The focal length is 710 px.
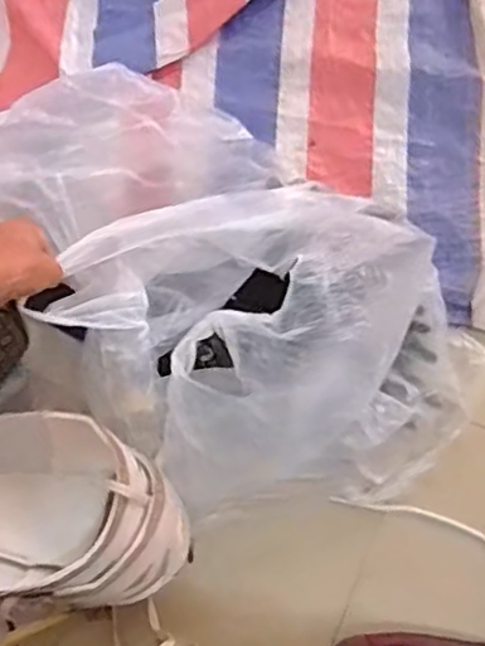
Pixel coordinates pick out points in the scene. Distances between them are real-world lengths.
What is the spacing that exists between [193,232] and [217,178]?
9.2 cm

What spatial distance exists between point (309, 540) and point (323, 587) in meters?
0.048

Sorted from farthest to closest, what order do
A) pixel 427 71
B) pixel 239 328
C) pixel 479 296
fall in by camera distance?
1. pixel 427 71
2. pixel 479 296
3. pixel 239 328

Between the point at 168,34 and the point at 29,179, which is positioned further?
the point at 168,34

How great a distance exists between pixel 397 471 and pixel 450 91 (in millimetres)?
468

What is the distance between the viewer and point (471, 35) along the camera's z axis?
90.5 cm

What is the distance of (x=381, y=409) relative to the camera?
0.654 meters

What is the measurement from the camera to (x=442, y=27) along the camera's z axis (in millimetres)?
910

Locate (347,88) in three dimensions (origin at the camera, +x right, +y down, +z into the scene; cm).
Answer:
(12.6, -28.1, 88.3)

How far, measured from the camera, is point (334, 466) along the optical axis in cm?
68.1

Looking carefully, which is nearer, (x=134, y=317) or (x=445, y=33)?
(x=134, y=317)

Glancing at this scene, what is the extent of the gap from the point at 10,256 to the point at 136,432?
0.213 m

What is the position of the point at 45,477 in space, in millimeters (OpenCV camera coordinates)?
(-188, 149, 675)

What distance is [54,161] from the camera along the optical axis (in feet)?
2.379

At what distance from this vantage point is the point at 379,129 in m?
0.861

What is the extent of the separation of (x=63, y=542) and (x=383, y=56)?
0.671 meters

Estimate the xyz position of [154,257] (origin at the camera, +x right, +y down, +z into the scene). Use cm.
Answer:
(-9.2, -6.7, 74.7)

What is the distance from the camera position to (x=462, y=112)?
869 millimetres

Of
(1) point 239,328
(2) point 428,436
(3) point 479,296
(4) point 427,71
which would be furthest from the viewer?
(4) point 427,71

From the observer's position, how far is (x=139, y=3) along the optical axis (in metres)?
0.909

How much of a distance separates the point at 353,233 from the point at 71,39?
1.575ft

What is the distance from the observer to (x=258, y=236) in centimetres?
71.6

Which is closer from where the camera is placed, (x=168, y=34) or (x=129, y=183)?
(x=129, y=183)
